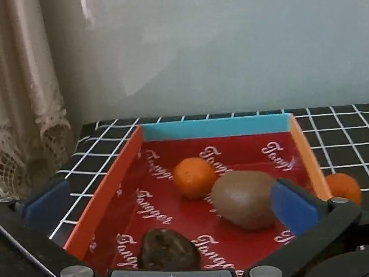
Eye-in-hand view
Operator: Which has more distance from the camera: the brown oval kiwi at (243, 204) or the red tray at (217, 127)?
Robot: The red tray
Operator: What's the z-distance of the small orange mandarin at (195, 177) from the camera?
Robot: Approx. 29.1 centimeters
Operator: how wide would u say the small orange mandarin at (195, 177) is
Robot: Approx. 4.0 centimeters
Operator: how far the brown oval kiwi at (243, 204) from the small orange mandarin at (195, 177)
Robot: Approx. 6.6 centimeters
